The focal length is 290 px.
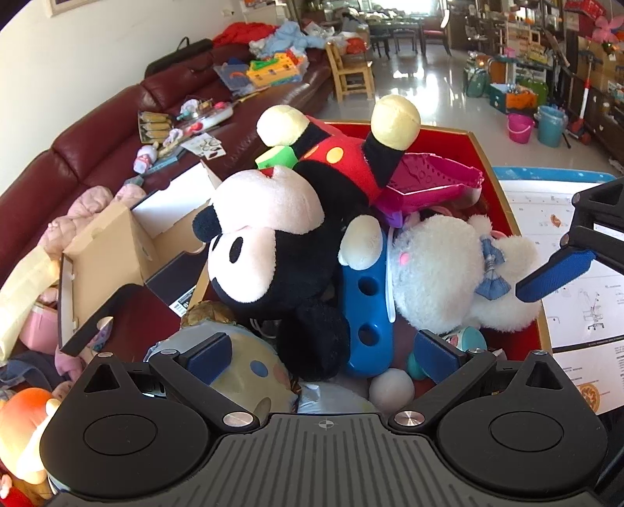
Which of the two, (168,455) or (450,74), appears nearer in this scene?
(168,455)

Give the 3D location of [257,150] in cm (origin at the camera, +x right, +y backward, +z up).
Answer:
(-32.5, -133.0, 56.3)

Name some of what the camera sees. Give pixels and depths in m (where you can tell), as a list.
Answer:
- printed instruction sheet [566, 312]: 0.382 m
- open cardboard shoebox [117, 250]: 0.566 m
- maroon sofa [98, 140]: 1.054 m
- black mouse plush [273, 234]
- blue bow [492, 287]
- pink toy house [429, 183]

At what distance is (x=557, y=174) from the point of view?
62.5 centimetres

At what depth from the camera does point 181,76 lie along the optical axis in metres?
1.501

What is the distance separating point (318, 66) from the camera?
7.090 ft

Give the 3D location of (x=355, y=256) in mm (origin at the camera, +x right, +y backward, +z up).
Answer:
(27, -248, 8)

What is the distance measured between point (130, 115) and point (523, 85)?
315.1 cm

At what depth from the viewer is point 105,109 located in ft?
3.553

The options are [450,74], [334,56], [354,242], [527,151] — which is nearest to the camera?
[354,242]

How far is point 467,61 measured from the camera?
2222 millimetres

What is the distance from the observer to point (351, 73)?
7.996 ft

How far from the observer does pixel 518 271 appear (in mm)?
193

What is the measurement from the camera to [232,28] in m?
2.009

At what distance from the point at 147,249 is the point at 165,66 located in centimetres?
173.8

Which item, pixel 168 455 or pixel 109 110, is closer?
pixel 168 455

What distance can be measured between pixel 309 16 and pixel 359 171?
5114 millimetres

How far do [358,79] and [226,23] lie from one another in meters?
1.515
